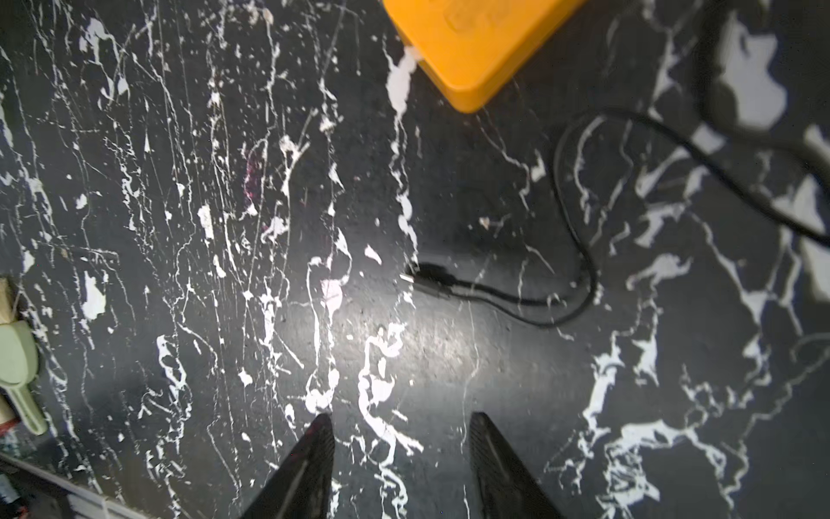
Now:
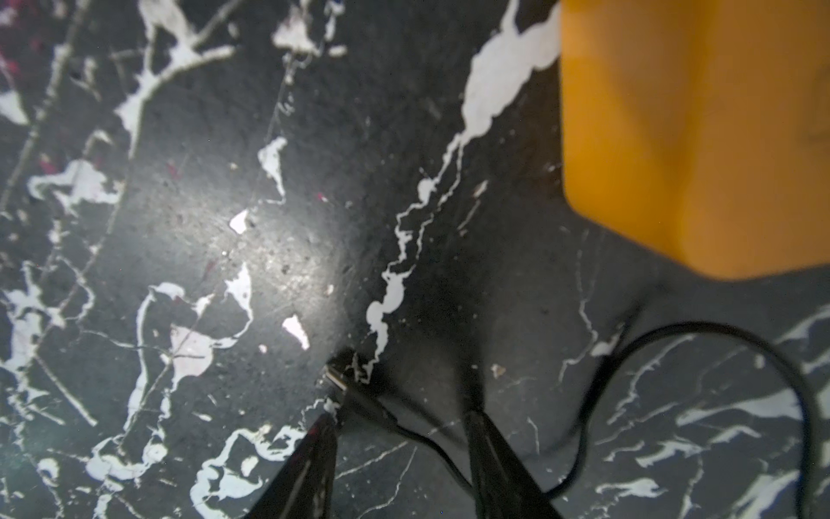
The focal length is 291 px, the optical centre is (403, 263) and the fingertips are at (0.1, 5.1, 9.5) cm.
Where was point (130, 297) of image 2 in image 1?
[302, 274]
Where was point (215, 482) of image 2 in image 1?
[369, 390]
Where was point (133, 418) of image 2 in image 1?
[318, 354]
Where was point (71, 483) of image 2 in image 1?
[301, 422]
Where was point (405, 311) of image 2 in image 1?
[416, 213]
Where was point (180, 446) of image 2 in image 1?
[344, 366]
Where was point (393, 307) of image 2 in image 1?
[409, 214]
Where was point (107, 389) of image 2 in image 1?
[304, 339]
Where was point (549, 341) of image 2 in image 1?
[502, 186]
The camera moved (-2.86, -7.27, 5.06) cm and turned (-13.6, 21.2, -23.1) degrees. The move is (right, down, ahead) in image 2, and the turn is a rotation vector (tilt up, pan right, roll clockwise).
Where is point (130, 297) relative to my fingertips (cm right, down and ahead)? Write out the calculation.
In image 1: (302, 274)
Lens distortion: small
With the camera's turn undone = (302, 274) rotated by (13.6, -21.2, 23.1) degrees = (172, 121)
Shift in y = 121 − 297 = -176 px
Pixels from centre = 121 − 263 = -142 px
Depth = (focal length × move down − pixels from centre × move ahead) ÷ shift = (291 × (-7.27) − (-142) × 5.06) ÷ (-176) = (-2115.57 − (-718.52)) ÷ (-176) = -1397.05 ÷ (-176) = 7.9 cm
Right of the camera = (x − centre x) × depth ÷ focal length = (130 − 403) × 7.9 ÷ 291 = -7.4 cm
Down from the camera = (y − centre y) × depth ÷ focal length = (297 − 263) × 7.9 ÷ 291 = 0.9 cm
From the fingertips = (right, down, depth) − fingertips = (-7.4, 0.9, 7.9) − (0.1, 5.1, 9.5) = (-7.5, -4.2, -1.6) cm
Would closing now pinch that exact spot? no
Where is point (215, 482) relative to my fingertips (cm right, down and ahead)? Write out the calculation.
In image 1: (369, 390)
Lens distortion: small
With the camera's turn undone = (369, 390) rotated by (13.6, -21.2, 23.1) degrees = (219, 280)
Shift in y = 280 − 482 = -202 px
Pixels from centre = 280 − 263 = 17 px
Depth = (focal length × move down − pixels from centre × move ahead) ÷ shift = (291 × (-7.27) − 17 × 5.06) ÷ (-202) = (-2115.57 − 86.02) ÷ (-202) = -2201.59 ÷ (-202) = 10.9 cm
Right of the camera ≈ -7.1 cm
Down from the camera ≈ 7.7 cm
From the fingertips = (right, down, depth) − fingertips = (-7.1, 7.7, 10.9) − (0.1, 5.1, 9.5) = (-7.2, 2.6, 1.4) cm
Would closing now pinch that exact spot? no
